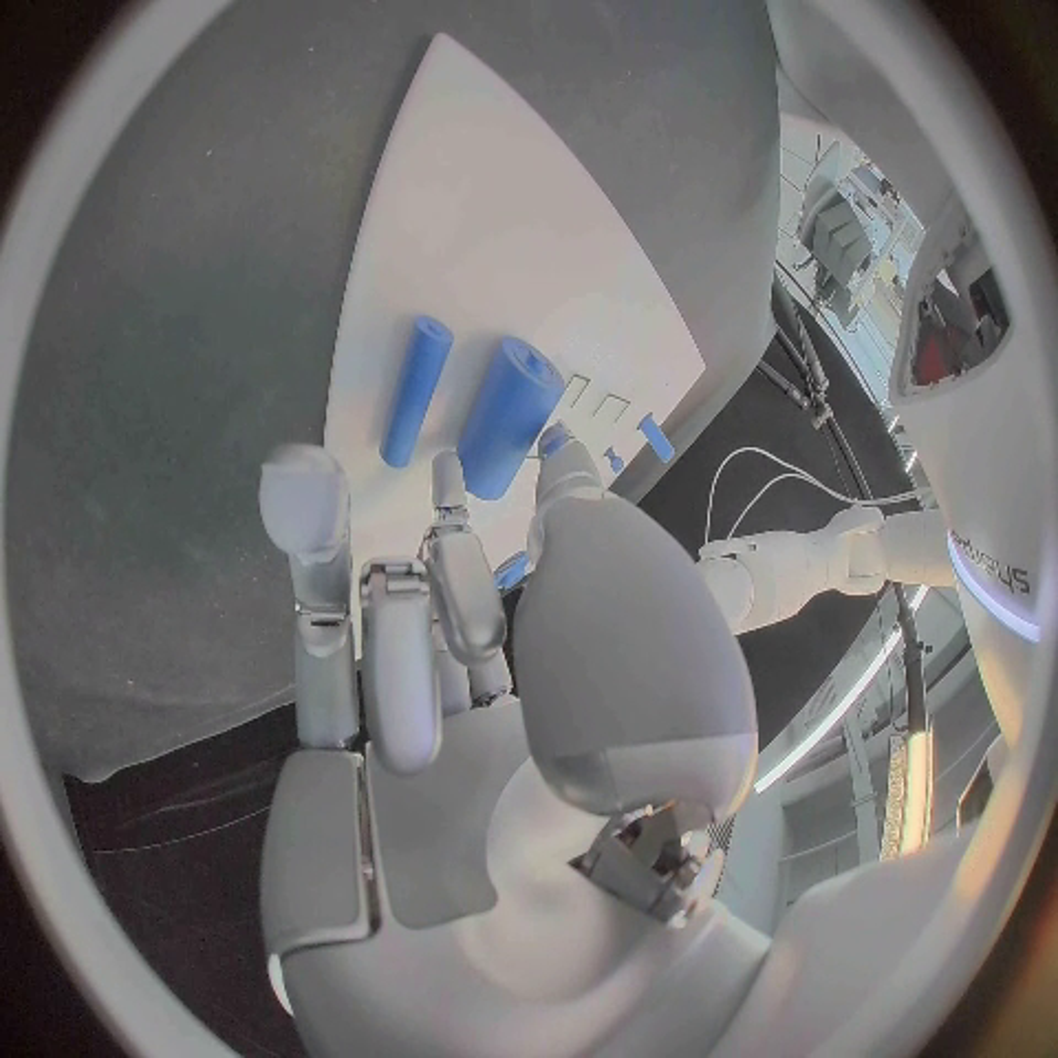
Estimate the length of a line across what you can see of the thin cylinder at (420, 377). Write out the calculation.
Real size ≈ 4.8 cm
Edge pixels: (396, 465), (436, 323)
Size in pixels = √((436 − 396)² + (465 − 323)²) = 148 px
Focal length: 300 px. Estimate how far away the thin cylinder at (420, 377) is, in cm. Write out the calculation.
Depth = focal length × real size ÷ size in pixels = 300 × 4.8 ÷ 148 = 9.7 cm
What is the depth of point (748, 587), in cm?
31.3
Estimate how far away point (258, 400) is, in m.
0.074
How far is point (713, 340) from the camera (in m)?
0.261
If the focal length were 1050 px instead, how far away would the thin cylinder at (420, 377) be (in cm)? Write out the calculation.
Depth = focal length × real size ÷ size in pixels = 1050 × 4.8 ÷ 148 = 34.1 cm
